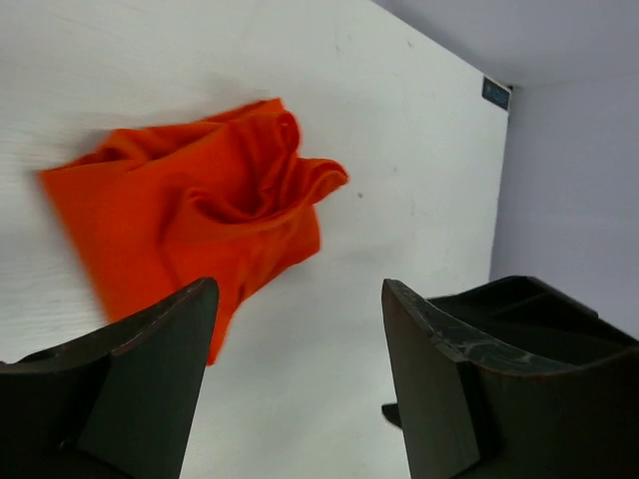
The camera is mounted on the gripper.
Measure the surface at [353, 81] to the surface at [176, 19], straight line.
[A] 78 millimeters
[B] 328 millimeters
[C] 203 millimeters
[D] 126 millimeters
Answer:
[C]
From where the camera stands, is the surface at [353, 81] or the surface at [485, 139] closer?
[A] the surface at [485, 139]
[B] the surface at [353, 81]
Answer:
[B]
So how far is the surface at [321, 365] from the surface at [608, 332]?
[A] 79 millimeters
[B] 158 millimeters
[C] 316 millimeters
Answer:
[C]
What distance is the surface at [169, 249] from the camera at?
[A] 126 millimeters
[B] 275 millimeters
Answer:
[B]
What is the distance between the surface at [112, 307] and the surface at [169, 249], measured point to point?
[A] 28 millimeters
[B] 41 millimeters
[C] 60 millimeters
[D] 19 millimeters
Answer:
[C]
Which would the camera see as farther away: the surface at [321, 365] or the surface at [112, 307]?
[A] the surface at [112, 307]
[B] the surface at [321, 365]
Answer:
[B]
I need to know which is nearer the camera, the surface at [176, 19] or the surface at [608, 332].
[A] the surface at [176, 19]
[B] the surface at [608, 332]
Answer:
[B]
